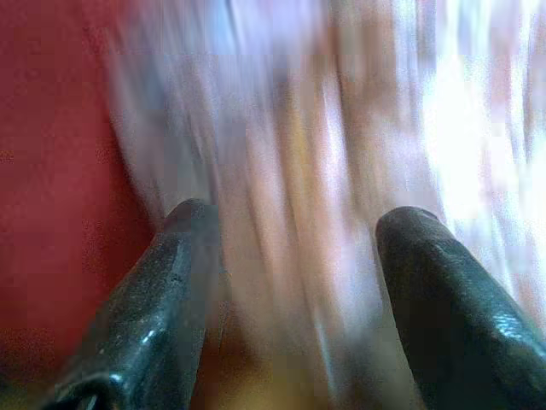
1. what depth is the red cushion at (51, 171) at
Roughly 319 mm
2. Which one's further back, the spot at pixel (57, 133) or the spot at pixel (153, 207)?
The spot at pixel (153, 207)
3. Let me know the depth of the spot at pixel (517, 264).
Roughly 327 mm
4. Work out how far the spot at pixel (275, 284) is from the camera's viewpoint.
Roughly 347 mm
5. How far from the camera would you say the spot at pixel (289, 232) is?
Roughly 346 mm
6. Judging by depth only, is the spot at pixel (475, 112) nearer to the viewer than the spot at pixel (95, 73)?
No
